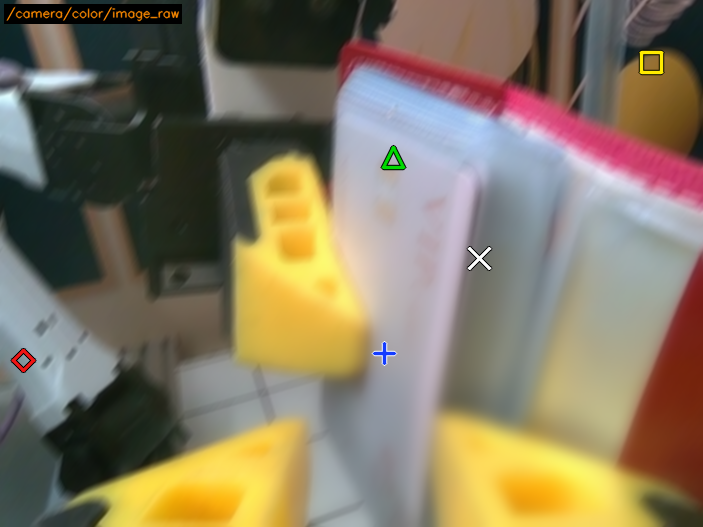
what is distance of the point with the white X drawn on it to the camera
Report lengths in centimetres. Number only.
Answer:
8.0
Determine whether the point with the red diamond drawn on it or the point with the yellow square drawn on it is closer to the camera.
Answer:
point with the red diamond drawn on it
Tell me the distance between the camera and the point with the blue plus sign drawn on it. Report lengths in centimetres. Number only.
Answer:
10.9
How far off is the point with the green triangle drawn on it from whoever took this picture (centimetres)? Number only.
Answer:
9.5
